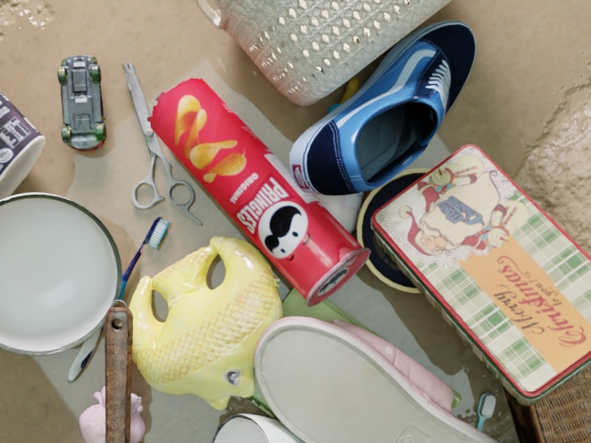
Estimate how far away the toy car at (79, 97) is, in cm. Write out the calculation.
Edges: (79, 55), (85, 151)
True size across the view ≈ 9.3 cm
Size in the image = √((85 - 79)² + (151 - 55)²) = 96 px
Focal length ≈ 820 px
Depth = focal length · true size / size in the image = 820 · 9.3 / 96 = 79.4 cm
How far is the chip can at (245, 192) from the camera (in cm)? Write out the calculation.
Edges: (162, 93), (344, 284)
True size across the view ≈ 24.0 cm
Size in the image = √((344 - 162)² + (284 - 93)²) = 264 px
Depth = focal length · true size / size in the image = 820 · 24.0 / 264 = 74.5 cm
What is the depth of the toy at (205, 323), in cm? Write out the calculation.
Edges: (221, 235), (220, 410)
True size across the view ≈ 16.4 cm
Size in the image = √((221 - 220)² + (410 - 235)²) = 175 px
Depth = focal length · true size / size in the image = 820 · 16.4 / 175 = 76.8 cm
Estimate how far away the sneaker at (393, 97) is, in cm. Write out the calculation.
Edges: (302, 188), (469, 28)
True size across the view ≈ 20.0 cm
Size in the image = √((469 - 302)² + (188 - 28)²) = 231 px
Depth = focal length · true size / size in the image = 820 · 20.0 / 231 = 71.0 cm
